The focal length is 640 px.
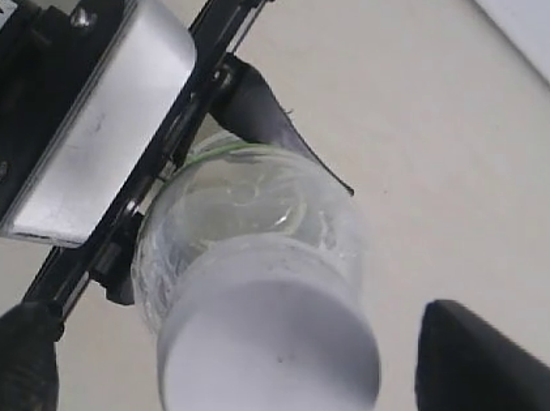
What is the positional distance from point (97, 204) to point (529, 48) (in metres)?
0.246

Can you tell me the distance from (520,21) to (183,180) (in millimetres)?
224

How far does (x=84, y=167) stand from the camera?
16.2cm

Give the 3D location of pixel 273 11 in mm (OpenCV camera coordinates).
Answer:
(-1, -97, 317)

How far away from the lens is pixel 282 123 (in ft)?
0.779

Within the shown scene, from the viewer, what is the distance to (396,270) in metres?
0.334

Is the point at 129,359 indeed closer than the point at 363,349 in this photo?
No

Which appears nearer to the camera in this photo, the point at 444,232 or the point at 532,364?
the point at 532,364

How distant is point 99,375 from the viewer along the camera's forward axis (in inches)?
12.94

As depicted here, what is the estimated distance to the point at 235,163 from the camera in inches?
6.70

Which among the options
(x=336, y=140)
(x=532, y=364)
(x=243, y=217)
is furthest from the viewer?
(x=336, y=140)

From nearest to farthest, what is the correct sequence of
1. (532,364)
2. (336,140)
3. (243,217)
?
(532,364) < (243,217) < (336,140)

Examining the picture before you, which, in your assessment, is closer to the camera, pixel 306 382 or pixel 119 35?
pixel 306 382

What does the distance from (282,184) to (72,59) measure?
6.2 cm

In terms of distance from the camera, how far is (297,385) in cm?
11.6

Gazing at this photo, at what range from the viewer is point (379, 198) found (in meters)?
0.329

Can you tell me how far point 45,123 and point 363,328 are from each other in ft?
0.311

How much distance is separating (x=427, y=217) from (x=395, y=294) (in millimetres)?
42

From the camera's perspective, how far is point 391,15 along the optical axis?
321mm

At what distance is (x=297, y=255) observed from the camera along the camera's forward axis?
0.121 metres

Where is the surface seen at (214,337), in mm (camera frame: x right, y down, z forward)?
(-11, 23, 115)

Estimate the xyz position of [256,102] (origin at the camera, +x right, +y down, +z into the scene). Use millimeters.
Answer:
(-7, -37, 231)

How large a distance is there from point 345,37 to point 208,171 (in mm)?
175
